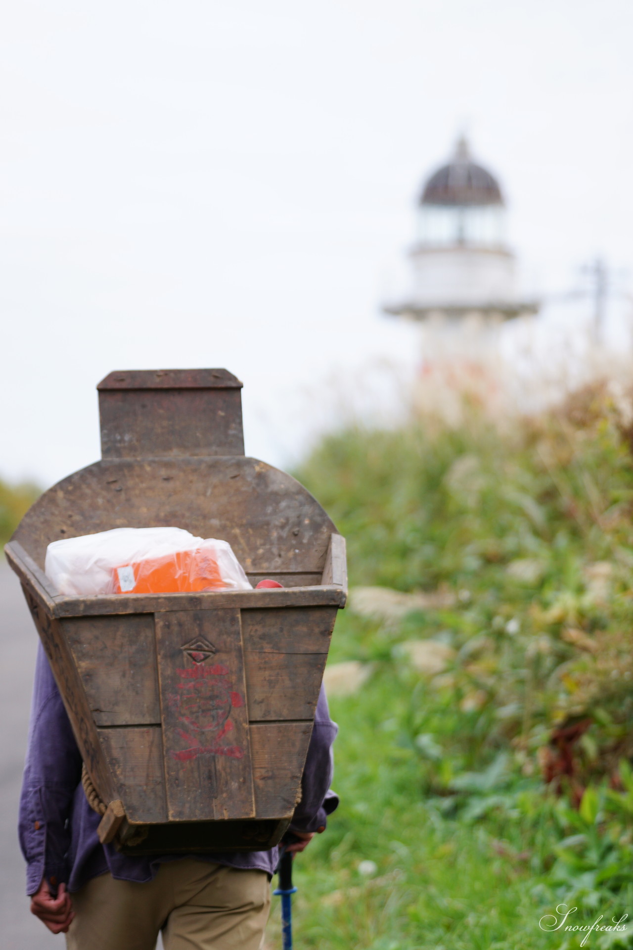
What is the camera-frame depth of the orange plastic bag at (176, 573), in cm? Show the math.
Edges: (114, 579), (219, 567)
Real size across the view ~ 20.4 cm
Size in pixels = sqrt((219 - 114)**2 + (579 - 567)**2) = 106 px
Focal length ~ 3210 px
Depth = focal length * real size / size in pixels = 3210 * 20.4 / 106 = 617.8 cm
